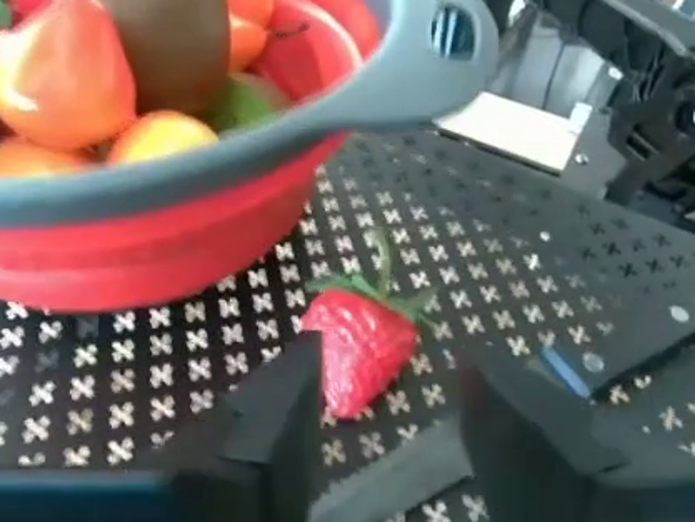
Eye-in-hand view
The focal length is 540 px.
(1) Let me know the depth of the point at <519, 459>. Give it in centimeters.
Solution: Estimated at 7.7 cm.
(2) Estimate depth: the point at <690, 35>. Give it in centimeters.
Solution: Maybe 30.9 cm.
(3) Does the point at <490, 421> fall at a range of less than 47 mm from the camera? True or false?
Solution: false
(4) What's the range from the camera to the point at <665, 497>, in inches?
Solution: The point at <665, 497> sits about 1.9 in away.
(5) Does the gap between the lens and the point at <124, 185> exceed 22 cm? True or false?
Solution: false
